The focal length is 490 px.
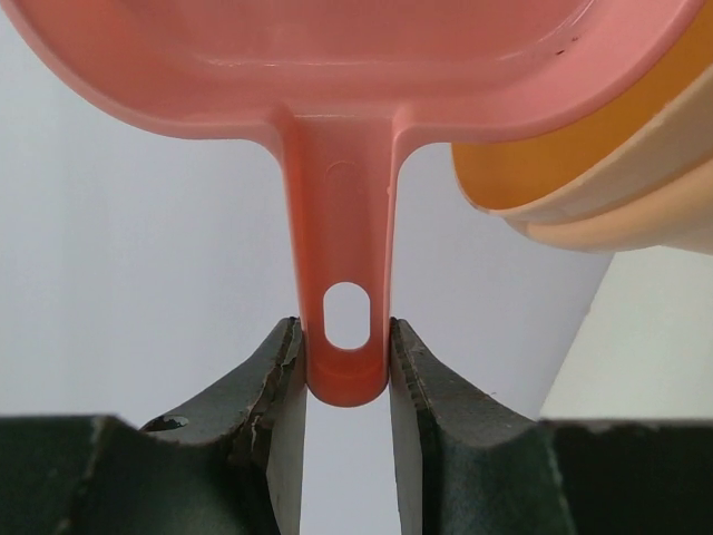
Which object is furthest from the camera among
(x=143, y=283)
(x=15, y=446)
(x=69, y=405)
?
(x=69, y=405)

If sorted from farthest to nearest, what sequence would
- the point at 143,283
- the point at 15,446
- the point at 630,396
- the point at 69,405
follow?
1. the point at 69,405
2. the point at 143,283
3. the point at 630,396
4. the point at 15,446

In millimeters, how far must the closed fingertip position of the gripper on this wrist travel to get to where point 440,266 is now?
347

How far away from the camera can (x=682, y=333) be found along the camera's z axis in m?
0.400

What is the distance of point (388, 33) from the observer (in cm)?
11.7

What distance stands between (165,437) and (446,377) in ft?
0.181

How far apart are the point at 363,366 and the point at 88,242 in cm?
43.3

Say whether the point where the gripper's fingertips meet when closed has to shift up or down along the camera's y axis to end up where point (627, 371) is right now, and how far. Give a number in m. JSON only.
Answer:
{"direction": "down", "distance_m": 0.080}

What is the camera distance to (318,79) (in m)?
0.118

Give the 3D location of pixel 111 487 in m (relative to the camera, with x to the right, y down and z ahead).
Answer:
(-0.018, 0.016, 0.036)

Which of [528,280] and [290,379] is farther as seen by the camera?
[528,280]

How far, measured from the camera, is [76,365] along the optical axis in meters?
0.521

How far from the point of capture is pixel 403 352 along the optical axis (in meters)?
0.114

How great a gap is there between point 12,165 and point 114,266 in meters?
0.127

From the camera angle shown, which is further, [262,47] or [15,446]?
[262,47]

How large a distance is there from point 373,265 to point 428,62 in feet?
0.172

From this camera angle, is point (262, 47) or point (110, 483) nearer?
point (110, 483)

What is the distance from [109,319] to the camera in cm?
50.2

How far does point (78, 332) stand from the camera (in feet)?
1.664

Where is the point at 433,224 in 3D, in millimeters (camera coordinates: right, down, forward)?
(75, -41, 469)

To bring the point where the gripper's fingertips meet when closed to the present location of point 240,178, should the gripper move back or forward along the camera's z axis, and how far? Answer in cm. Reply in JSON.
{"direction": "forward", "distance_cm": 30.1}

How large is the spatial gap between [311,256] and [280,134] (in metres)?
0.031

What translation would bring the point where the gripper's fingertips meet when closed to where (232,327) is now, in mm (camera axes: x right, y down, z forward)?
(-129, 42, 354)

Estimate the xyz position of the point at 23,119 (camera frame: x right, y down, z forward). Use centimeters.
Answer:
(-29.9, -13.3, 43.4)

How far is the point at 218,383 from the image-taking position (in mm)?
95

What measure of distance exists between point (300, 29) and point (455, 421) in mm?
95

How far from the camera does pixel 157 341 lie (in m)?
0.511
